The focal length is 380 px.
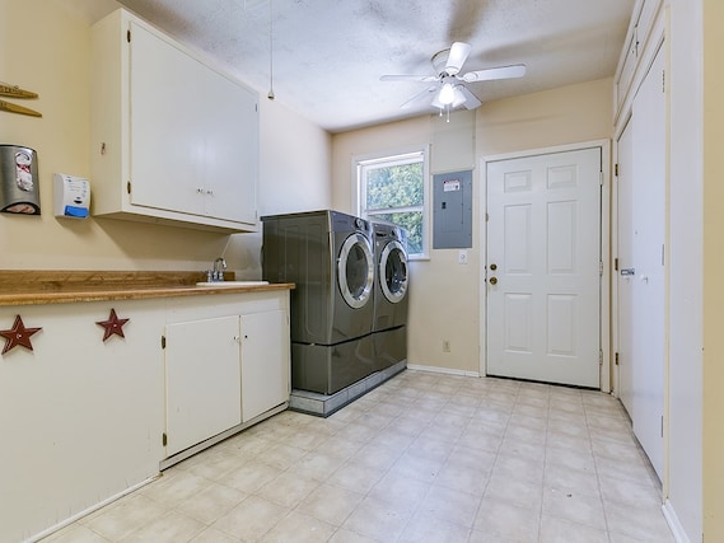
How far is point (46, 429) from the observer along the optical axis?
4.62ft

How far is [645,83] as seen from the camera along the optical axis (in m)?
1.96

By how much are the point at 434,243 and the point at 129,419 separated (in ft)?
9.43

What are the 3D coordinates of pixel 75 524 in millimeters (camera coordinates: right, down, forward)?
(-1121, 991, 1463)

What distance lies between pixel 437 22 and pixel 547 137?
1.55 metres

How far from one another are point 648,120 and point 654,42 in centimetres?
34

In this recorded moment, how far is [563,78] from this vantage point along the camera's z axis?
10.1ft

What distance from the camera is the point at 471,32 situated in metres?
2.43

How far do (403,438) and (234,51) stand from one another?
111 inches

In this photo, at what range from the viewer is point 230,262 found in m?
2.95

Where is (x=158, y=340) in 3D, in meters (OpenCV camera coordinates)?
(-0.98, 0.33, 1.81)

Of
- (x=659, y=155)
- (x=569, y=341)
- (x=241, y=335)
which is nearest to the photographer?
(x=659, y=155)

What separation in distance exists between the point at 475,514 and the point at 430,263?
2467mm

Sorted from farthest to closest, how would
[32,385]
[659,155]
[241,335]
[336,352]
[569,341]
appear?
[569,341] → [336,352] → [241,335] → [659,155] → [32,385]

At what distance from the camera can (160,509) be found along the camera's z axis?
156 cm

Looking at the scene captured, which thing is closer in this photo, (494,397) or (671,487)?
(671,487)

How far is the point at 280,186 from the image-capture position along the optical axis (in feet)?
11.4

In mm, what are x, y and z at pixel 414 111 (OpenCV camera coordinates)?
(508, -1563, 3668)

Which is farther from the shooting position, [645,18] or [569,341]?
[569,341]

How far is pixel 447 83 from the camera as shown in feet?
8.98

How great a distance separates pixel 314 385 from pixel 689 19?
2.64 m

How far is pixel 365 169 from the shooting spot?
419cm

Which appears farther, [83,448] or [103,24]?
[103,24]
